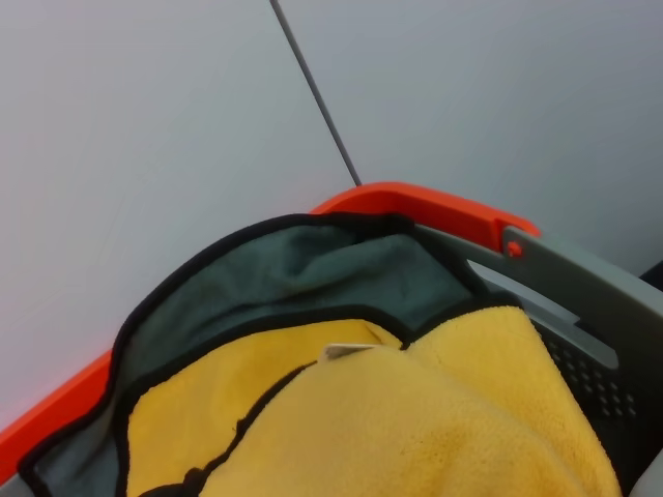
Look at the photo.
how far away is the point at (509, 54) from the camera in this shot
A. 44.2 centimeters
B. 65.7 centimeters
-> A
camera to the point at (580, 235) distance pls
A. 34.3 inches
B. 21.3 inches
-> B
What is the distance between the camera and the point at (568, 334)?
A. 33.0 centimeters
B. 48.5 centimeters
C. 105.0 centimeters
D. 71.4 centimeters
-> A
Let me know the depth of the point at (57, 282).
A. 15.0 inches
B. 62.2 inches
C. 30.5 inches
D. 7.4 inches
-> A
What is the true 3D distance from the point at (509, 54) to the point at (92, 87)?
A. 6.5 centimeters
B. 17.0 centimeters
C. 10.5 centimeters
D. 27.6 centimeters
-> D
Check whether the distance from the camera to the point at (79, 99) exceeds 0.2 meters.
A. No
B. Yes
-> B
